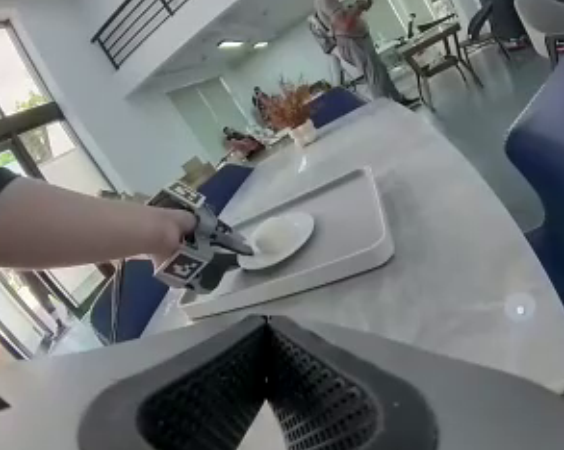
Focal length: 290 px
Q: So how far away from us is pixel [93, 0] in this picture? Answer in metres.
A: roughly 3.56 m
Q: what depth is pixel [20, 27] at
Answer in metres.
A: roughly 2.78 m
Q: What's the depth to pixel [154, 120]? Answer in metres.
A: roughly 4.89 m
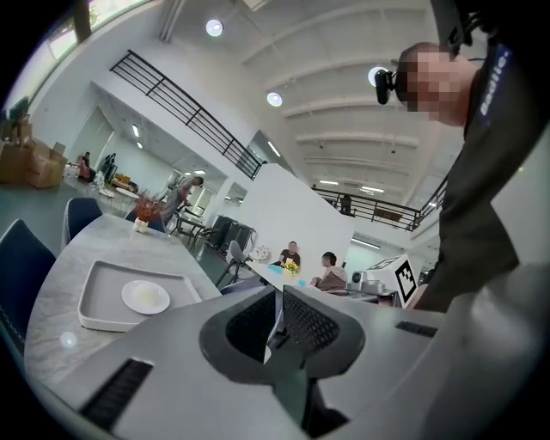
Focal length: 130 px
Q: So how far away from us is pixel [180, 223] in this picture? Answer in metres.
A: roughly 2.28 m
Q: what depth is pixel [375, 209] at
Answer in metres.
A: roughly 3.84 m
Q: What's the depth to pixel [223, 177]? Answer in metres.
A: roughly 4.33 m
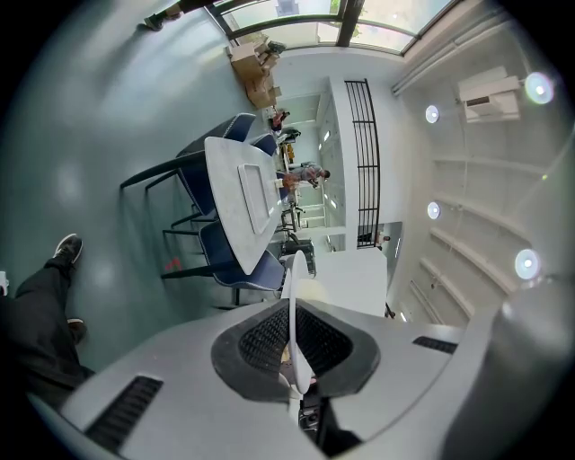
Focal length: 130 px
Q: So how far away from us is pixel [407, 185] in this picture? Answer in metres.
A: roughly 3.79 m
Q: what depth is pixel [392, 164] at
Answer in metres.
A: roughly 3.66 m
Q: What's the depth to pixel [347, 243]? Answer in metres.
A: roughly 4.87 m
